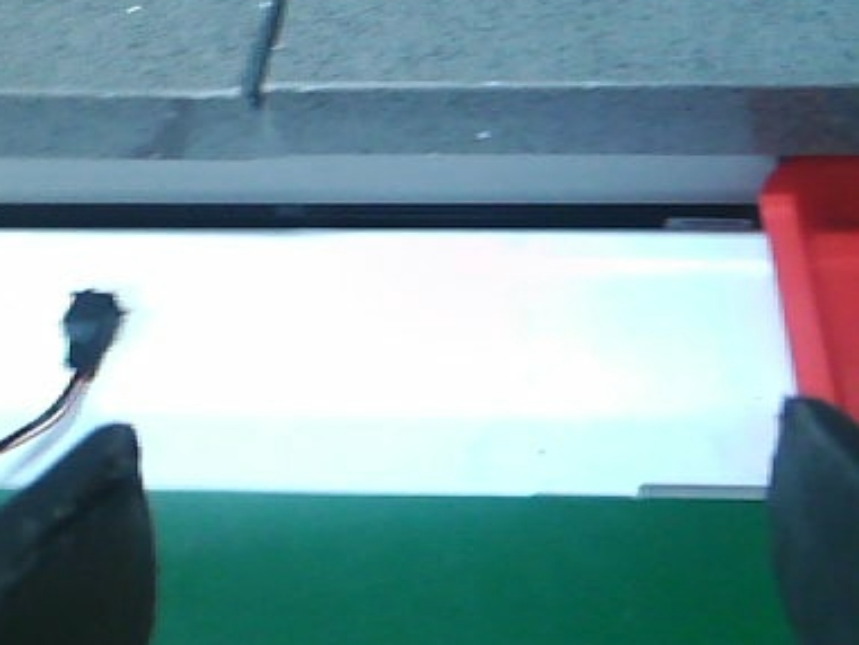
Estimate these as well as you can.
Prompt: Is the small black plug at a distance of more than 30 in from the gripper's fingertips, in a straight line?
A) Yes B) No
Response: B) No

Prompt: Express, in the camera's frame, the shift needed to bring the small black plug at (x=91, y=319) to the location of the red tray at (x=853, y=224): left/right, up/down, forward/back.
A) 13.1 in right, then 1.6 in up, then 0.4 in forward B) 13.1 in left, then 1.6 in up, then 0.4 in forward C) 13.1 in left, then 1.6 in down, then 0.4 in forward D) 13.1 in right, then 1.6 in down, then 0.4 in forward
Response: A) 13.1 in right, then 1.6 in up, then 0.4 in forward

